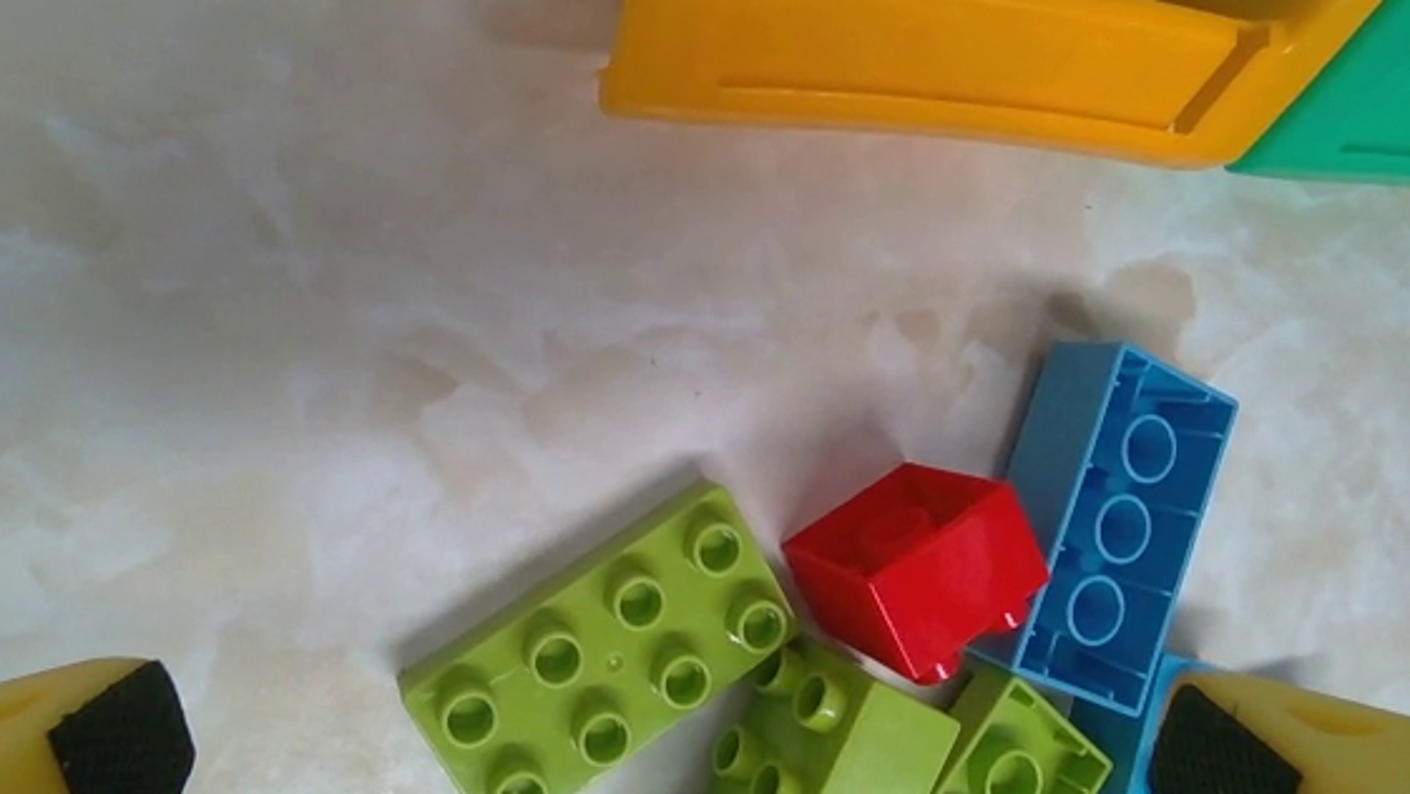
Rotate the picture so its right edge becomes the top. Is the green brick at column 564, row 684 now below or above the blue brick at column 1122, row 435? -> Below.
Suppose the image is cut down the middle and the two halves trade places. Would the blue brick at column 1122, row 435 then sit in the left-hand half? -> Yes.
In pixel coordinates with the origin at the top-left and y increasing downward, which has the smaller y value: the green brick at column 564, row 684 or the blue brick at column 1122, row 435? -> The blue brick.
